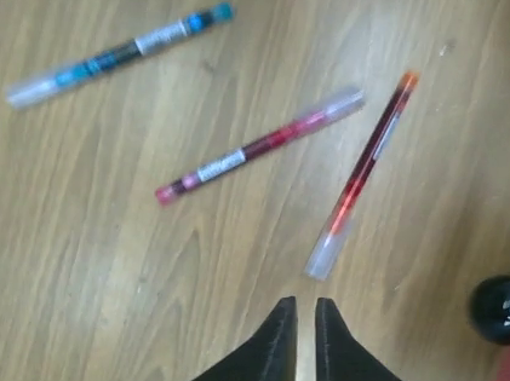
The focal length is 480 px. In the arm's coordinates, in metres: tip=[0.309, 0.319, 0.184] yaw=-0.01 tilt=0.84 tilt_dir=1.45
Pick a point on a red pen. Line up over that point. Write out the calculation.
Red pen: pixel (326, 250)
Going straight down, the gripper lands at: (306, 309)
Offset right in the picture: about 0.026 m
Offset up in the picture: about 0.011 m
Picture right, in the arm's axes = (cos(yaw), sin(yaw)) = (cos(-0.01), sin(-0.01)) = (1.000, -0.010)
Picture up, in the arm's axes = (-sin(yaw), cos(yaw)) = (0.010, 1.000)
Move = offset right * picture right + offset up * picture up = 0.026 * (1.000, -0.010) + 0.011 * (0.010, 1.000) = (0.026, 0.011) m
Target = tip + move = (0.309, 0.319) + (0.026, 0.011) = (0.335, 0.330) m
Distance to move = sqrt(0.026^2 + 0.011^2) = 0.028 m
Lined up to begin with (within 0.02 m)? 0.028 >= 0.02, so no
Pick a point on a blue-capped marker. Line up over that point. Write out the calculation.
Blue-capped marker: pixel (29, 92)
Going straight down, the gripper lands at: (306, 309)
Offset right in the picture: about -0.148 m
Offset up in the picture: about 0.108 m
Picture right, in the arm's axes = (cos(yaw), sin(yaw)) = (cos(-0.01), sin(-0.01)) = (1.000, -0.010)
Picture up, in the arm's axes = (-sin(yaw), cos(yaw)) = (0.010, 1.000)
Move = offset right * picture right + offset up * picture up = -0.148 * (1.000, -0.010) + 0.108 * (0.010, 1.000) = (-0.147, 0.109) m
Target = tip + move = (0.309, 0.319) + (-0.147, 0.109) = (0.162, 0.428) m
Distance to move = sqrt((-0.147)^2 + 0.109^2) = 0.183 m
Lined up to begin with (within 0.02 m)? 0.183 >= 0.02, so no
